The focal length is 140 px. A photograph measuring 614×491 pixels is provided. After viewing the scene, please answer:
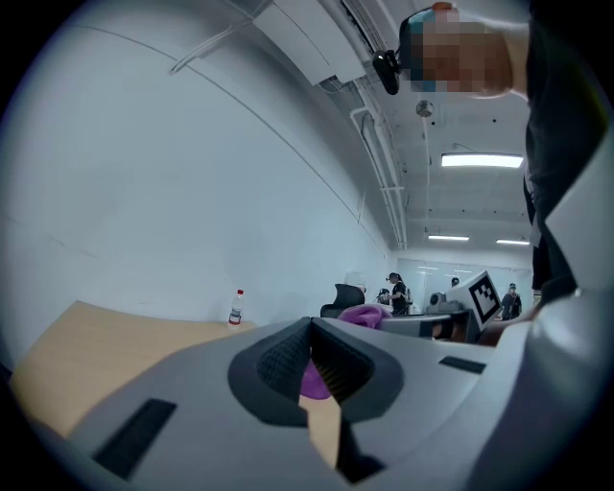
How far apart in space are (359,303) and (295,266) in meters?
0.610

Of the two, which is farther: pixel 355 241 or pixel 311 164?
pixel 355 241

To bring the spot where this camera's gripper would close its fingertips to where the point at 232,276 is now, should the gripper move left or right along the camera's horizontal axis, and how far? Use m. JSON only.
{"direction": "left", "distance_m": 0.459}

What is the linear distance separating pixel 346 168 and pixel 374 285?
2.681 m

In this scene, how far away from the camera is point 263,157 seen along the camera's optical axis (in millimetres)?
920

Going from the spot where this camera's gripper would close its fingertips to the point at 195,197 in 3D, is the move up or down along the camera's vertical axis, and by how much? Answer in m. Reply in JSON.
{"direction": "up", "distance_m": 0.310}

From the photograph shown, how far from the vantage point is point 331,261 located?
5.478 ft

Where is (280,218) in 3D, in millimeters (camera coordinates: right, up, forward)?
(-196, 211, 1084)

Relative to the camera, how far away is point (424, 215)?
3621mm

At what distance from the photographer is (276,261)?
1.080 metres

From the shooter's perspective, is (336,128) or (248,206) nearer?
(248,206)

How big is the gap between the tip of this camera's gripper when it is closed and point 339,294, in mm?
962

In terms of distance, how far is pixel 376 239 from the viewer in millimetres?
3057

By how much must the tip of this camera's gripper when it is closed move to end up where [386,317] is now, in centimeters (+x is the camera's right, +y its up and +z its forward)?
(9.7, -4.2, 5.5)

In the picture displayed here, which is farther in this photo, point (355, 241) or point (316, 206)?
point (355, 241)

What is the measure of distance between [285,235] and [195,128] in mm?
930

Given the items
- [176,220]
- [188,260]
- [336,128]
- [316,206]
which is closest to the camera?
[176,220]

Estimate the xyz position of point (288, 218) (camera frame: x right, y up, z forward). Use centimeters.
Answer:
(-14.4, 22.2, 114.3)

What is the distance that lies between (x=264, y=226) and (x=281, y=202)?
0.244 m

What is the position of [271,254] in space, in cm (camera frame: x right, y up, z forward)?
(-25.6, -6.5, 103.5)

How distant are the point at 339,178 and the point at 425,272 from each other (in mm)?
4408

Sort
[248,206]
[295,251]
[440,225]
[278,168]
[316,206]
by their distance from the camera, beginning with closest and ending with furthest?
[248,206], [278,168], [295,251], [316,206], [440,225]

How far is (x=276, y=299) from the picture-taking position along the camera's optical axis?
3.577ft

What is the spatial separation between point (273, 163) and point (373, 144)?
1306mm

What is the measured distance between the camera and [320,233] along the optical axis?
1482 millimetres

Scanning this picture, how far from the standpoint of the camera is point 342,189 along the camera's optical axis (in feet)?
5.864

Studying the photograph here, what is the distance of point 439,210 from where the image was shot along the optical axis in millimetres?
3369
